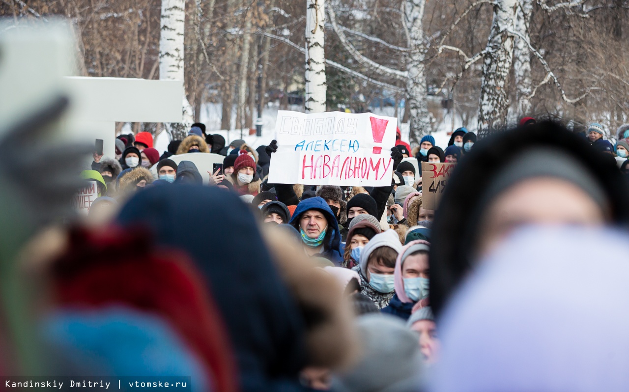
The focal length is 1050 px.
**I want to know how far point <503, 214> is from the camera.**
3.22 m

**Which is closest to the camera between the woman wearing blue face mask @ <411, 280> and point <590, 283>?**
point <590, 283>

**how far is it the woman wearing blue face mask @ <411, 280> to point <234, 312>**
1.69 m

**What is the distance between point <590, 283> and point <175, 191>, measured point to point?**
1.29 m

